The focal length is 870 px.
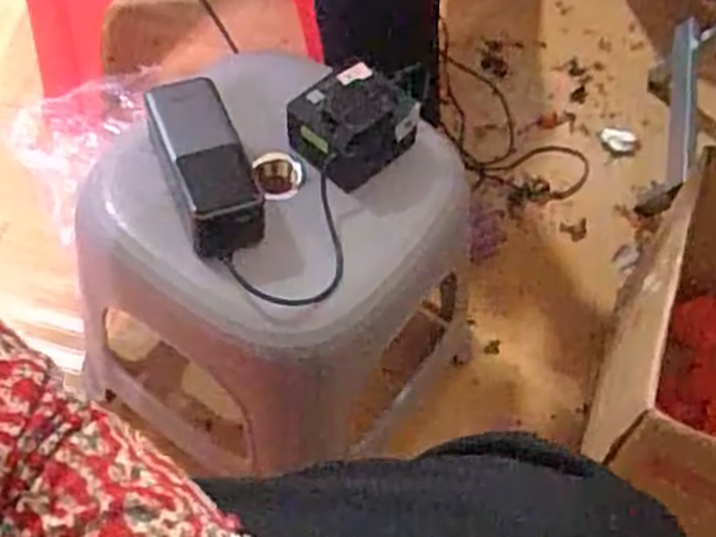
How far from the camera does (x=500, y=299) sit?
979 millimetres

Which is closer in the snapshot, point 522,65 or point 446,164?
point 446,164

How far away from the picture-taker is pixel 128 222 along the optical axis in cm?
63.5

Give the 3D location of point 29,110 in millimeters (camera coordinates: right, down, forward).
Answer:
(-398, -191, 1041)

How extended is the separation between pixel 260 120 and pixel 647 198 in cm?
55.0

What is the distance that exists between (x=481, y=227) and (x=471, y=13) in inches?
16.57

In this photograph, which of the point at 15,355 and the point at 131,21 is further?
the point at 131,21

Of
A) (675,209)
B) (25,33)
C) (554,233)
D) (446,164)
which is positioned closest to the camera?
(446,164)

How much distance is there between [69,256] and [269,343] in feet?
1.433

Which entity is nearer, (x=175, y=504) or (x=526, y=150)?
(x=175, y=504)

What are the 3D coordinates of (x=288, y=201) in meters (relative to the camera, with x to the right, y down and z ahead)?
(-0.054, -0.052, 0.672)

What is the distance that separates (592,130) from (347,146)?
585 millimetres

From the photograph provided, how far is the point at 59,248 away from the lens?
96.3 cm

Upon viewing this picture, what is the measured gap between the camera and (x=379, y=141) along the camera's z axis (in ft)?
2.182

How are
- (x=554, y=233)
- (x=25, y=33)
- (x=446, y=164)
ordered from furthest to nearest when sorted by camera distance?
1. (x=25, y=33)
2. (x=554, y=233)
3. (x=446, y=164)

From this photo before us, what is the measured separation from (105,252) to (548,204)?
595mm

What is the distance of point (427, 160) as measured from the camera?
686 millimetres

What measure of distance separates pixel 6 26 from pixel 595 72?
814mm

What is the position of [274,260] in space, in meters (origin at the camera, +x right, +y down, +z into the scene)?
(-0.059, -0.005, 0.620)

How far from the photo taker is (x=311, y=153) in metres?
0.675

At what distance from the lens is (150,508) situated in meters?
0.290

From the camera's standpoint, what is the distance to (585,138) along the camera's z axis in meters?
1.144

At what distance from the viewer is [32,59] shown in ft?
3.736
